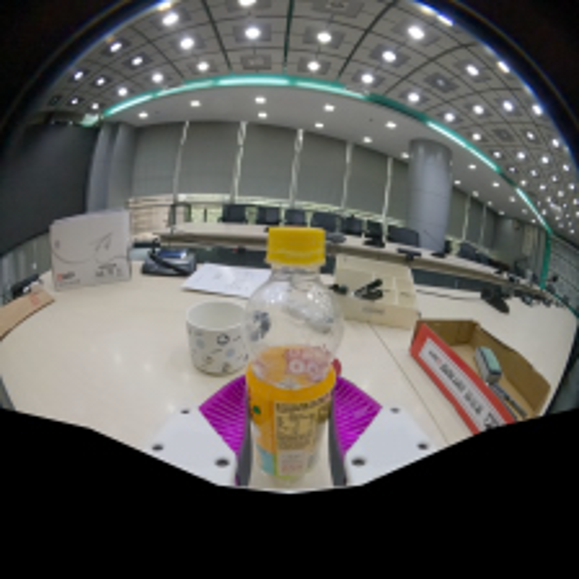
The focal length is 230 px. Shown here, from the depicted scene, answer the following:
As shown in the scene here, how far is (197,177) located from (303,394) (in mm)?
5544

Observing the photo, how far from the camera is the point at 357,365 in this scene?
35.9 centimetres

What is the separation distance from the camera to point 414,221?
12.819 ft

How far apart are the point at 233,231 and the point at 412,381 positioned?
6.218ft

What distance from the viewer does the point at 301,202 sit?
17.198ft

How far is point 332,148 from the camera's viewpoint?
484.3 cm

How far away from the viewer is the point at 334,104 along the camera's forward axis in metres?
2.918

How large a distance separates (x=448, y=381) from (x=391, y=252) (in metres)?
1.806

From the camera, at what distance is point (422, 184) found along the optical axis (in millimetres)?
3568

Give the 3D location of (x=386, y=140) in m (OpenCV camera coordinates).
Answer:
(2.282, -3.495, 4.109)

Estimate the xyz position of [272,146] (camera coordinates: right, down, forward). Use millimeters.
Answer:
(-407, -3398, 4596)

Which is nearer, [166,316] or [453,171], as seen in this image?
[166,316]

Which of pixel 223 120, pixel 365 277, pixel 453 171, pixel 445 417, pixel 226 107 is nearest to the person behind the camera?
pixel 445 417

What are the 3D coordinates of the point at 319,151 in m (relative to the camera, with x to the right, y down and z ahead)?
(0.729, -3.410, 4.823)

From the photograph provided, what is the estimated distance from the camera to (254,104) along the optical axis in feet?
10.546

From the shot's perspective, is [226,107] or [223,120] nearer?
[226,107]

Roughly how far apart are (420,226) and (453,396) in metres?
4.494

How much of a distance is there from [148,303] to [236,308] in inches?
11.41

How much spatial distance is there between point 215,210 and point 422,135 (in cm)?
488.1

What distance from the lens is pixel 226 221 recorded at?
4193mm

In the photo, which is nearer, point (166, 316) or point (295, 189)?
point (166, 316)

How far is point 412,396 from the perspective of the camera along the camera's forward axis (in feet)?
0.925

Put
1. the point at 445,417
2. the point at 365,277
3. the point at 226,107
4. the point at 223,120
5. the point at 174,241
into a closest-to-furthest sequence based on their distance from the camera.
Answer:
1. the point at 445,417
2. the point at 365,277
3. the point at 174,241
4. the point at 226,107
5. the point at 223,120
